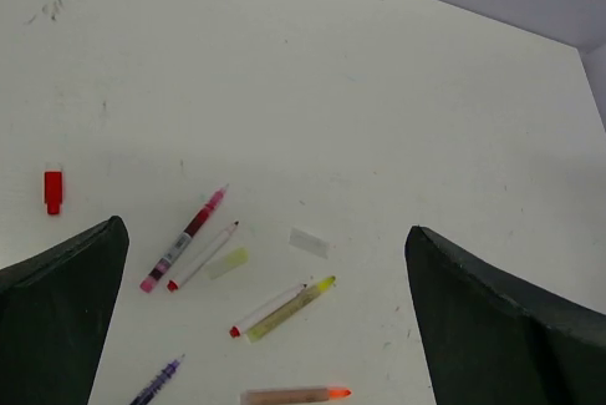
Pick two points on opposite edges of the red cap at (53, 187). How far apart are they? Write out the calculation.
Actual size ≈ 3.5 cm
Edge pixels: (53, 171), (53, 214)
Size in the image = 214 − 171 = 43 px
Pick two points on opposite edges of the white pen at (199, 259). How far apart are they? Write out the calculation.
Actual size ≈ 8.8 cm
Edge pixels: (169, 290), (236, 222)
Size in the image = √((236 − 169)² + (290 − 222)²) = 95 px
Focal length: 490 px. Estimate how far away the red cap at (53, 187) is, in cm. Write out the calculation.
Depth = focal length × actual size / size in the image = 490 × 3.5 / 43 = 39.9 cm
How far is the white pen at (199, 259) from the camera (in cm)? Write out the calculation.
Depth = focal length × actual size / size in the image = 490 × 8.8 / 95 = 45.4 cm
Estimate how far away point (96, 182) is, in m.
0.412
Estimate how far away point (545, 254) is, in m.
0.641
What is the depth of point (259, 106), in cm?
51.5
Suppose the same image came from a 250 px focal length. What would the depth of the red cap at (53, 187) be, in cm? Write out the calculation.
Depth = focal length × actual size / size in the image = 250 × 3.5 / 43 = 20.3 cm
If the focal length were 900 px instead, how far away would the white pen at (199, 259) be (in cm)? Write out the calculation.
Depth = focal length × actual size / size in the image = 900 × 8.8 / 95 = 83.4 cm
